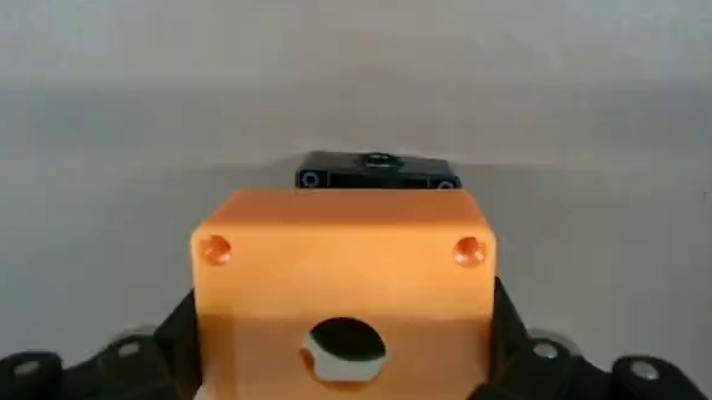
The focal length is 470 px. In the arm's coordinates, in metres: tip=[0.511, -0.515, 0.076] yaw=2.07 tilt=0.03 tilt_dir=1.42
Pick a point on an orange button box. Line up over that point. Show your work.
Orange button box: at (343, 287)
Where the gripper would land: (354, 287)
Gap right in the picture ≈ 0.000 m
Gap up in the picture ≈ 0.018 m
Picture right, in the arm's axes = (cos(yaw), sin(yaw)) = (cos(2.07), sin(2.07)) = (-0.479, 0.878)
Picture up, in the arm's axes = (-sin(yaw), cos(yaw)) = (-0.878, -0.479)
Move = gap right × picture right + gap up × picture up = 0.000 × (-0.479, 0.878) + 0.018 × (-0.878, -0.479) = (-0.016, -0.009) m
Target = tip + move = (0.511, -0.515) + (-0.016, -0.009) = (0.495, -0.524) m
Distance to move = √((-0.016)² + (-0.009)²) = 0.018 m
Lined up already (within 0.02 m)? 0.018 < 0.02, so yes
